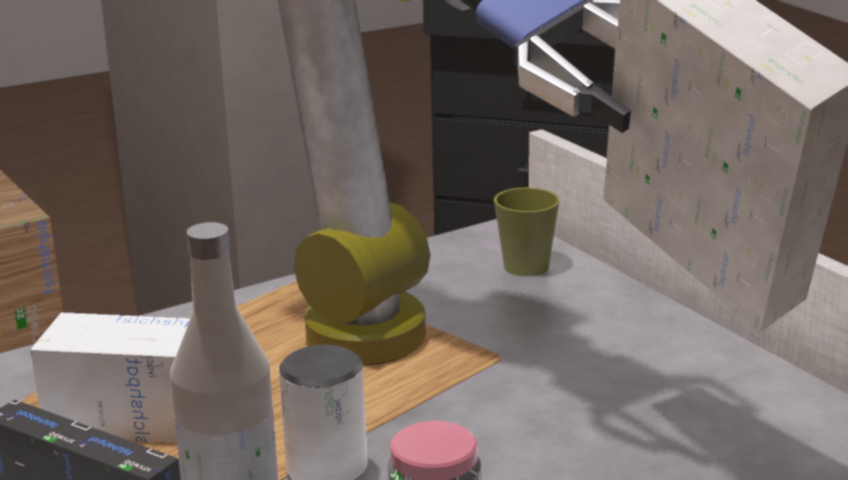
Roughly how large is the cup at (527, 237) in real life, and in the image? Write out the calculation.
Physical span ~ 10.7 cm
Edge pixels: (527, 188), (527, 276)
Span in the image = 276 - 188 = 88 px
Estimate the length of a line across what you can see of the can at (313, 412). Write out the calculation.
Physical span ~ 7.3 cm
Edge pixels: (282, 414), (364, 411)
Span in the image = sqrt((364 - 282)**2 + (414 - 411)**2) = 82 px
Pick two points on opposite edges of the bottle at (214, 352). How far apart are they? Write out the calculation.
Physical span ~ 6.4 cm
Edge pixels: (175, 356), (261, 349)
Span in the image = sqrt((261 - 175)**2 + (356 - 349)**2) = 86 px
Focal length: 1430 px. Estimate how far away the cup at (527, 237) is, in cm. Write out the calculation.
Distance = focal length * physical span / span in the image = 1430 * 10.7 / 88 = 173.9 cm
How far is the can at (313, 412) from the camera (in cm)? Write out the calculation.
Distance = focal length * physical span / span in the image = 1430 * 7.3 / 82 = 127.3 cm
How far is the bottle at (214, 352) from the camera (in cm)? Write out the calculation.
Distance = focal length * physical span / span in the image = 1430 * 6.4 / 86 = 106.4 cm
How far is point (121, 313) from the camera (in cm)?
315.0
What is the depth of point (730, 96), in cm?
108.3
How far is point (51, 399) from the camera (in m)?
1.350
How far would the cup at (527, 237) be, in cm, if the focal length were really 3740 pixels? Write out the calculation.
Distance = focal length * physical span / span in the image = 3740 * 10.7 / 88 = 454.8 cm
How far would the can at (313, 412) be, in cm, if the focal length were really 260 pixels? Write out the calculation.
Distance = focal length * physical span / span in the image = 260 * 7.3 / 82 = 23.1 cm
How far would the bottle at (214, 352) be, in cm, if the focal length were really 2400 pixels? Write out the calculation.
Distance = focal length * physical span / span in the image = 2400 * 6.4 / 86 = 178.6 cm
